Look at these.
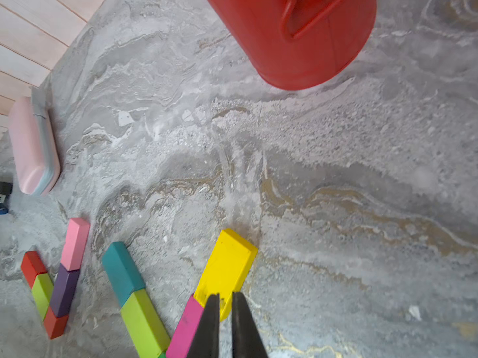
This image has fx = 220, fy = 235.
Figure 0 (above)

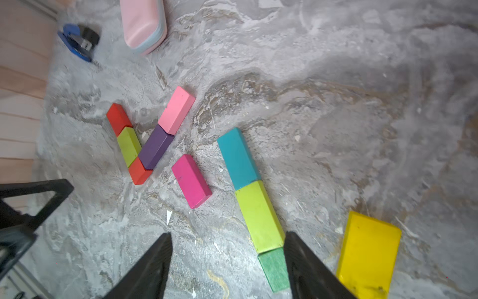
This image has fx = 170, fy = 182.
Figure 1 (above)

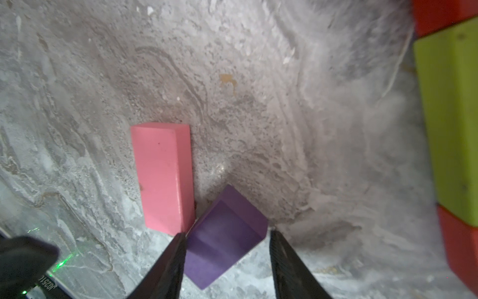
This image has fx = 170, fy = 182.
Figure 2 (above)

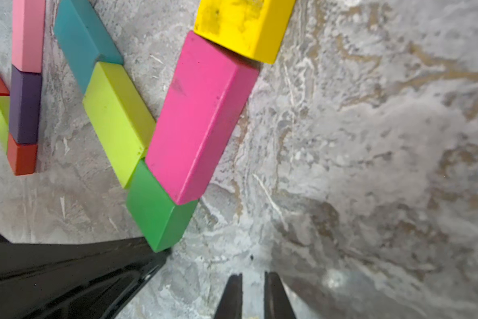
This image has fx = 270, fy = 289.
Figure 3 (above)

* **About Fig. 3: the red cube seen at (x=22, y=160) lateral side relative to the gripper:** left
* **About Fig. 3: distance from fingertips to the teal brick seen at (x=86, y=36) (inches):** 6.0
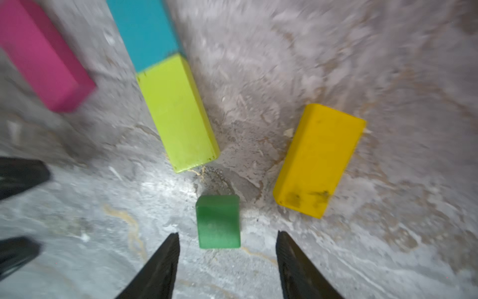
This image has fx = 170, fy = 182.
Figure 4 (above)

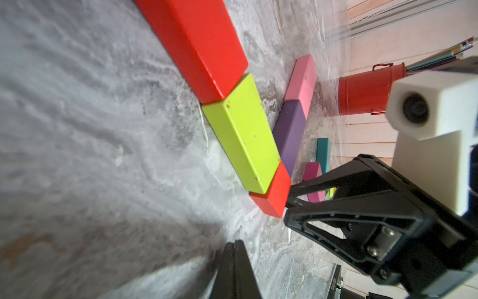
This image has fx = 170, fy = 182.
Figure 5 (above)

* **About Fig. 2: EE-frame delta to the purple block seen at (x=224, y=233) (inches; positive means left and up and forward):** [0.1, 0.5, -0.2]
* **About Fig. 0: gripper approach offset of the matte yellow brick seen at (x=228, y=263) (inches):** 2.6
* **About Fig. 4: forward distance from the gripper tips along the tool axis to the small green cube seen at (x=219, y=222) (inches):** 0.6
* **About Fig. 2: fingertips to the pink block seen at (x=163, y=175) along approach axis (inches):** 0.4
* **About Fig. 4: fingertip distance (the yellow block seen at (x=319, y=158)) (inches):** 2.7
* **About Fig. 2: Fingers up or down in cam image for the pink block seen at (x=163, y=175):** up
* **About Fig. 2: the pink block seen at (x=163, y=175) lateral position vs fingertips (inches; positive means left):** 1.4
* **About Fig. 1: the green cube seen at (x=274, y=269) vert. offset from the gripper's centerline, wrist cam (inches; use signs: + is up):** -3.1
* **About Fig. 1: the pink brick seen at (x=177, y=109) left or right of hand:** left
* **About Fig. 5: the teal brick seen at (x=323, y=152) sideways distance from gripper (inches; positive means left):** -5.2
